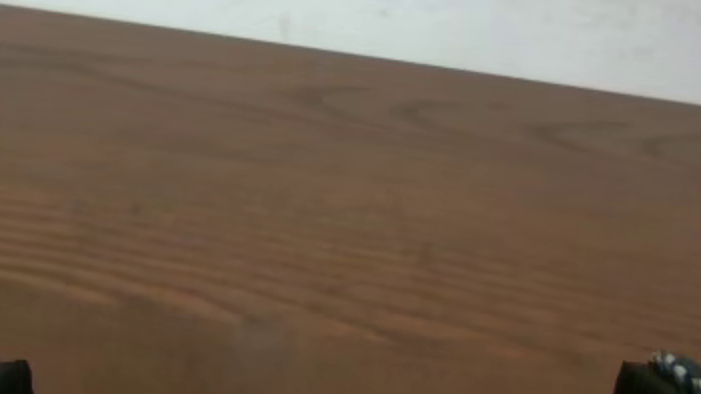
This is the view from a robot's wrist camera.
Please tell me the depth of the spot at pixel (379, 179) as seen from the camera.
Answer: 44.4 cm
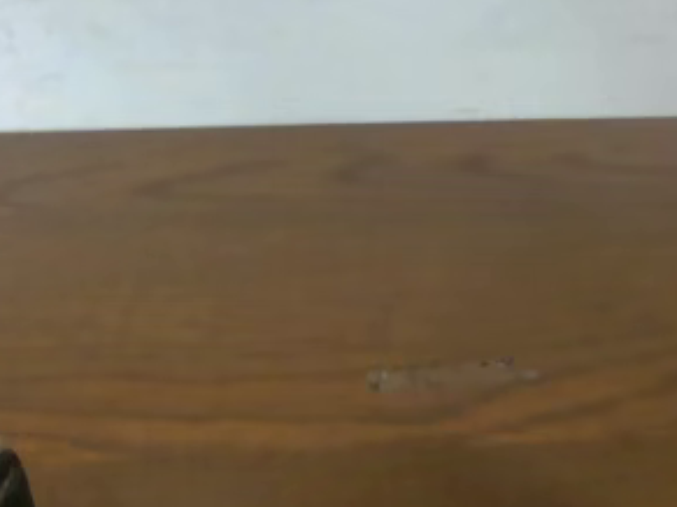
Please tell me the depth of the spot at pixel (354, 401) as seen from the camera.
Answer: 35.0 cm
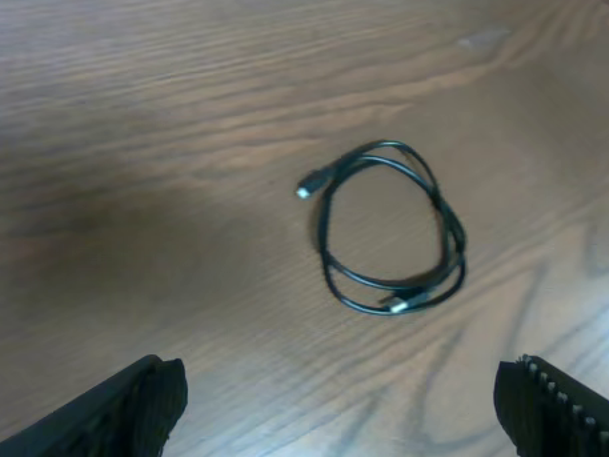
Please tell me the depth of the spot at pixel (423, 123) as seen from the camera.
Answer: 38.1 cm
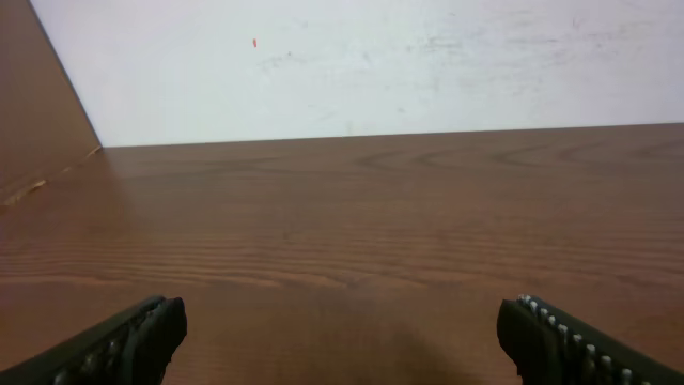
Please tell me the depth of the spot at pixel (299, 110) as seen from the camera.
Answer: 60.3 cm
